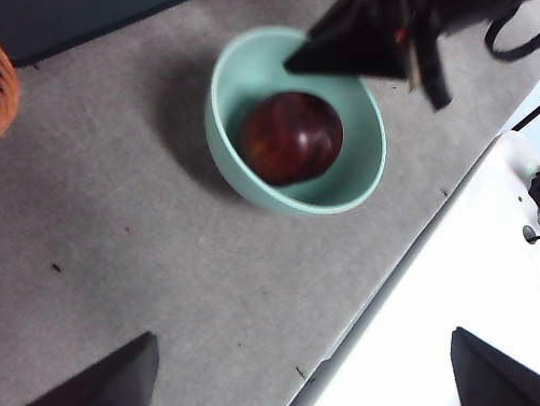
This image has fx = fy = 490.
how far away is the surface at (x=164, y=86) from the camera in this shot About 0.341 m.
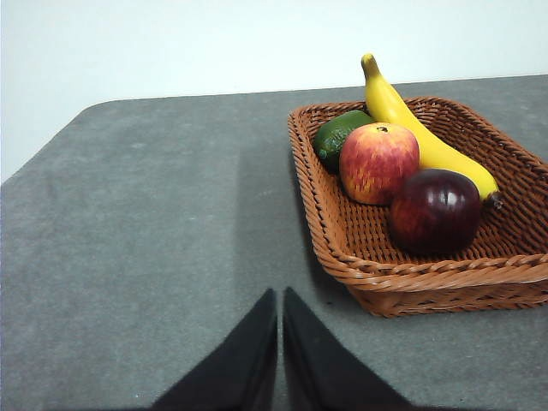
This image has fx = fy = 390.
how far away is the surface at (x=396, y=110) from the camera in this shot About 0.398 m.
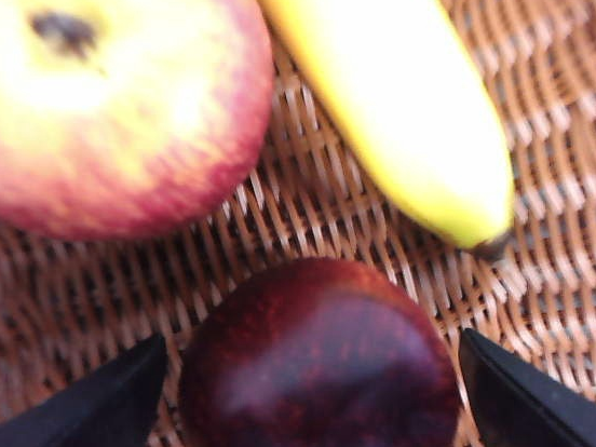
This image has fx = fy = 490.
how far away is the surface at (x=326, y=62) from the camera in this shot About 0.118 m.
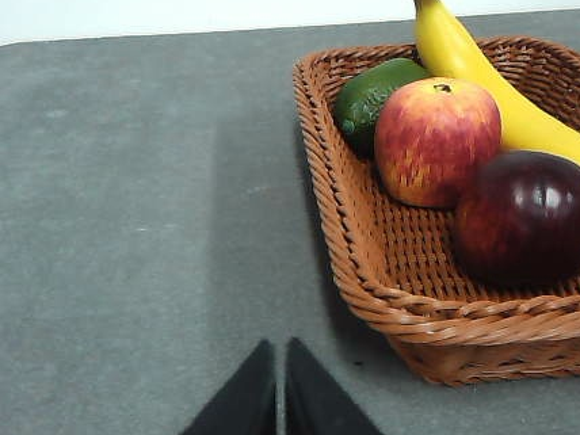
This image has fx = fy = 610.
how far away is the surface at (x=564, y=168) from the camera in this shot About 0.276 m.
